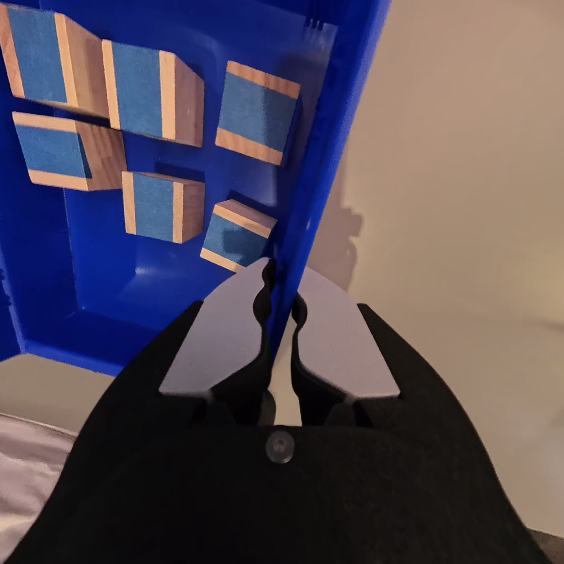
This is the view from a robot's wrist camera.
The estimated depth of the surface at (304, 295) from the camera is 4 inches.
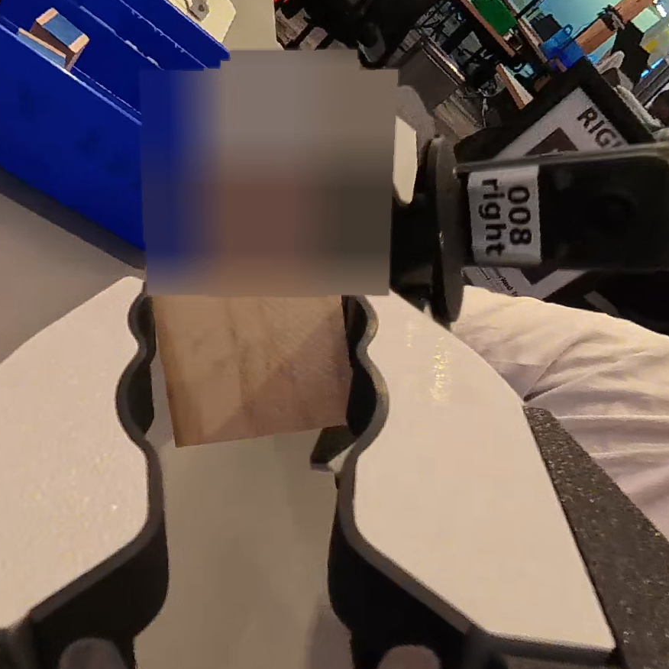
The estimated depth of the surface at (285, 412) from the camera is 5 inches.
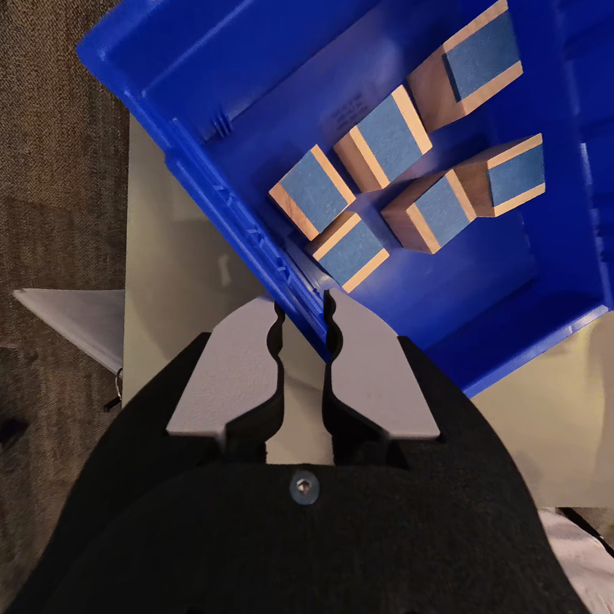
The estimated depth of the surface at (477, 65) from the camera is 6 inches.
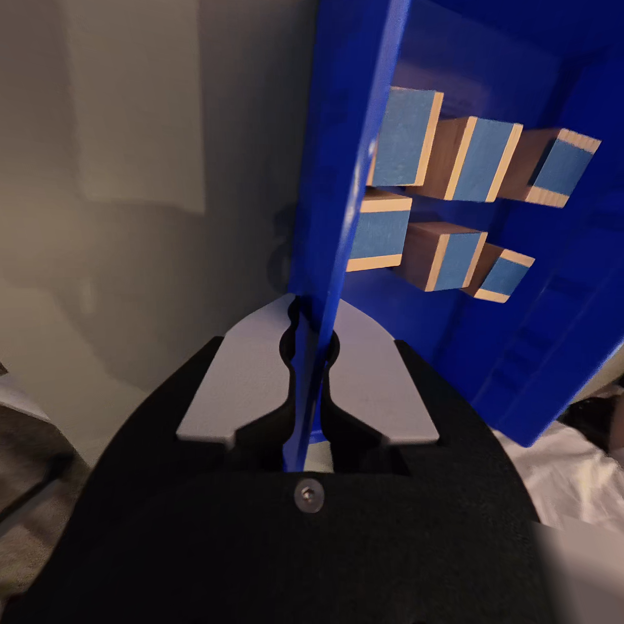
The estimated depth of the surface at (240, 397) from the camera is 3 inches.
